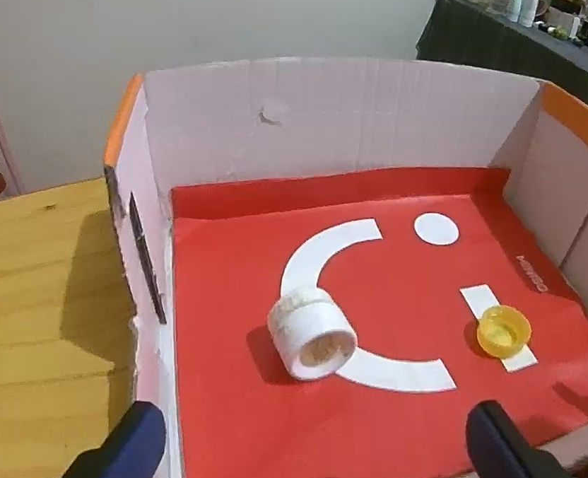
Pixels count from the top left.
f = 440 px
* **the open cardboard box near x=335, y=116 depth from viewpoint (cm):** 28.1
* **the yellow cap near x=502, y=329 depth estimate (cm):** 23.0
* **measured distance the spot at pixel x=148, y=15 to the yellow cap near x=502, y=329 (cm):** 119.1
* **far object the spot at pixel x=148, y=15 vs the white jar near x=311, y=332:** spot at pixel x=148, y=15
